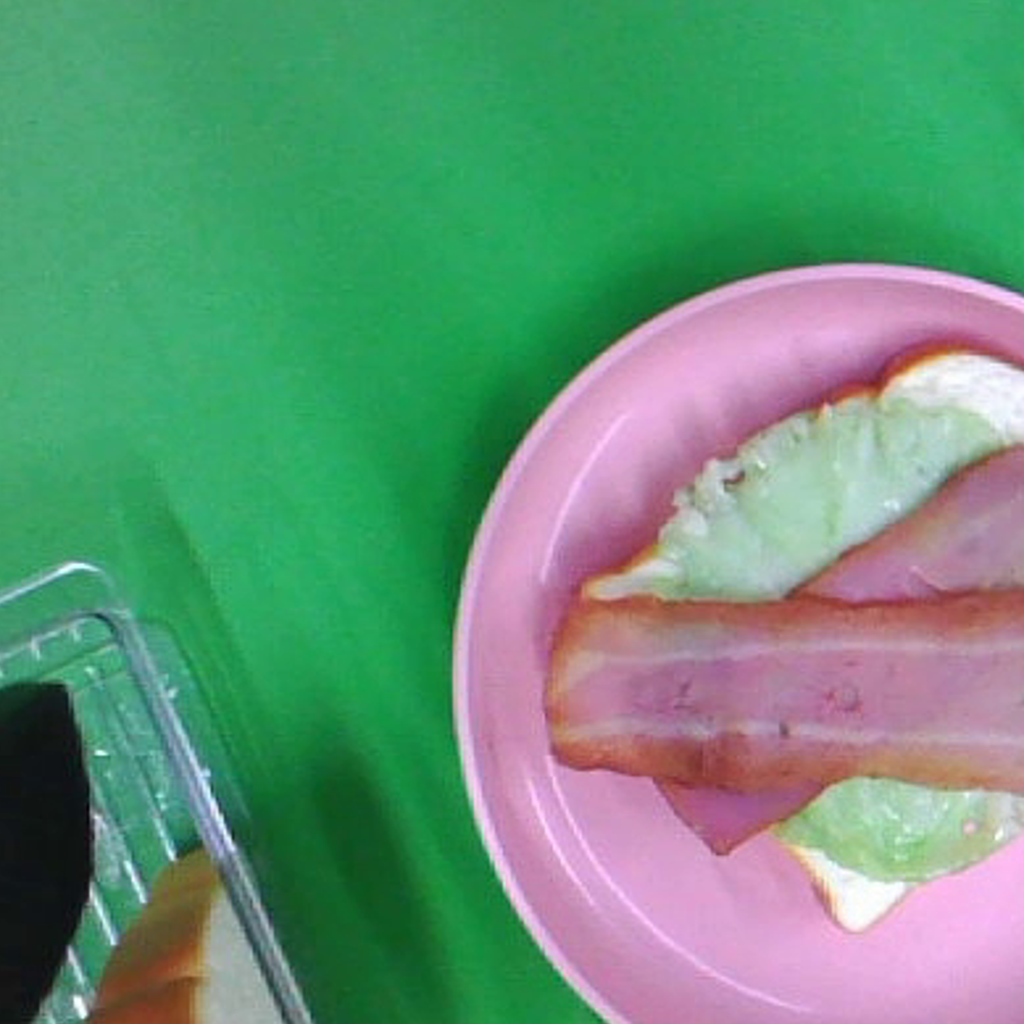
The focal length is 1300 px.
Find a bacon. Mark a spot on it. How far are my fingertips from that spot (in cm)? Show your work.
Where the fingertips would meet: pixel (605, 765), depth ≈ 12.1 cm
Bacon: pixel (954, 691), depth ≈ 32.2 cm
Ahead = object depth - fingertip depth = 32.2 - 12.1 = 20.1 cm
Right of the fingertips ≈ 8.6 cm
Down from the fingertips ≈ 3.4 cm
Total distance = √(ahead² + right² + down²) = √(20.1² + 8.6² + 3.4²) = 22.1 cm
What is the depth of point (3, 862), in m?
0.104
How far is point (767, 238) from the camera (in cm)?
35.9
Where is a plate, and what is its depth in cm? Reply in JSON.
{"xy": [1012, 980], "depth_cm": 33.4}
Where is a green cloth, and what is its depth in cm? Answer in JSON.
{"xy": [217, 190], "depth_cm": 35.4}
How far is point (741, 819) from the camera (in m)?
0.316
